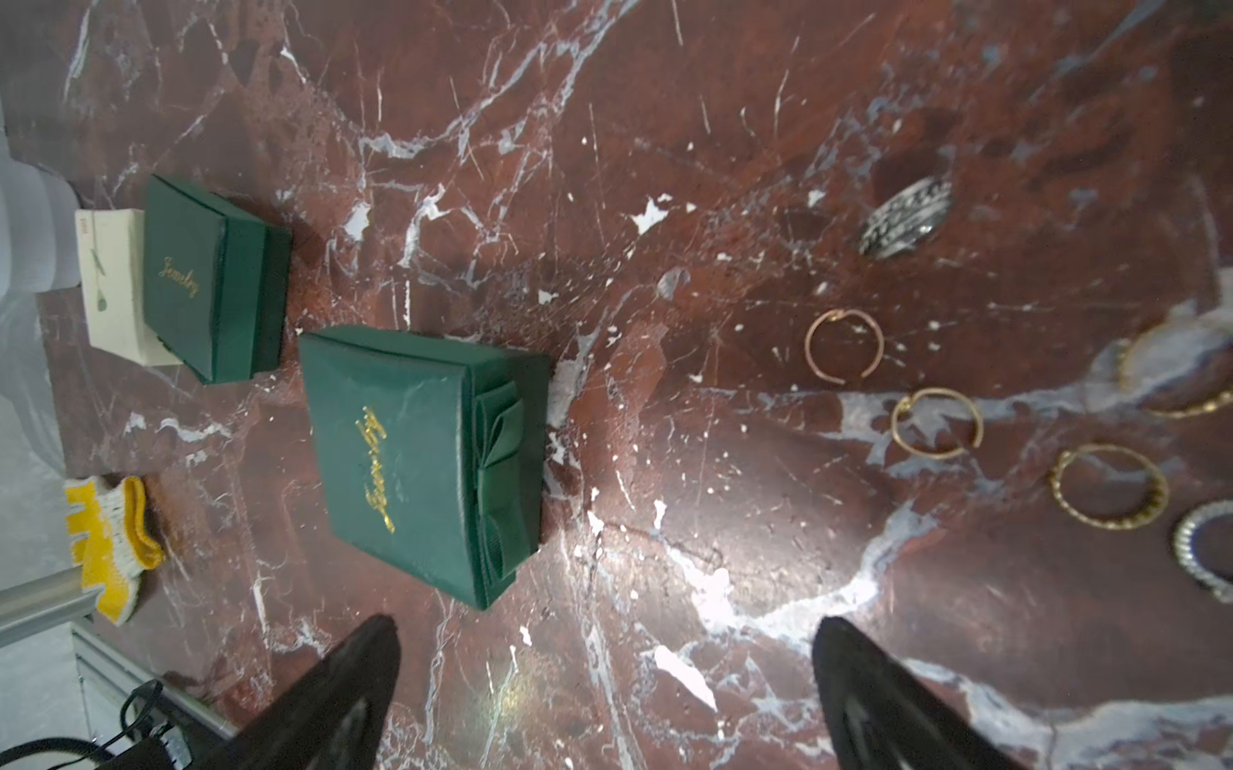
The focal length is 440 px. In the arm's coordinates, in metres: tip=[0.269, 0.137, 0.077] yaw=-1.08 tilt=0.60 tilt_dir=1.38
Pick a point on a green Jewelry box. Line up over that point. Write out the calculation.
Green Jewelry box: at (426, 412)
Where the gripper would land: (694, 518)
Error right in the image ≈ -0.073 m
Error up in the image ≈ 0.038 m
Image right, in the arm's axes = (cos(yaw), sin(yaw)) = (cos(-1.08), sin(-1.08)) = (0.471, -0.882)
Image up, in the arm's axes = (-sin(yaw), cos(yaw)) = (0.882, 0.471)
Move = error right × image right + error up × image up = -0.073 × (0.471, -0.882) + 0.038 × (0.882, 0.471) = (-0.001, 0.082) m
New position = tip + move = (0.269, 0.137) + (-0.001, 0.082) = (0.268, 0.219) m
Length of the move = √((-0.001)² + 0.082²) = 0.082 m
Lined up before moving (within 0.02 m)? 0.082 ≥ 0.02, so no
